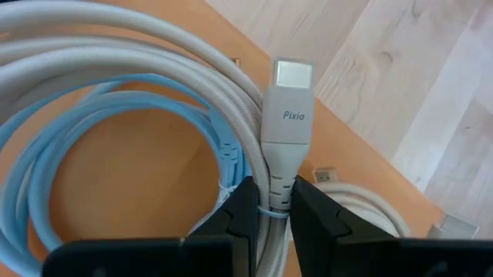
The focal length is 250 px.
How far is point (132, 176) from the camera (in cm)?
14.9
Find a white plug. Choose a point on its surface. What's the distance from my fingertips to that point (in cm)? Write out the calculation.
Where the fingertips would meet: at (271, 184), depth ≈ 11.0 cm
White plug: at (288, 108), depth ≈ 9.3 cm
Ahead = object depth − fingertip depth = 9.3 − 11.0 = -1.7 cm
Right of the fingertips ≈ 0.5 cm
Down from the fingertips ≈ -3.1 cm
Distance = √(ahead² + right² + down²) = √((-1.7)² + 0.5² + (-3.1)²) = 3.6 cm
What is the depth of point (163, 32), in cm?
9.1
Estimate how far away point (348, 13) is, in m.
0.194
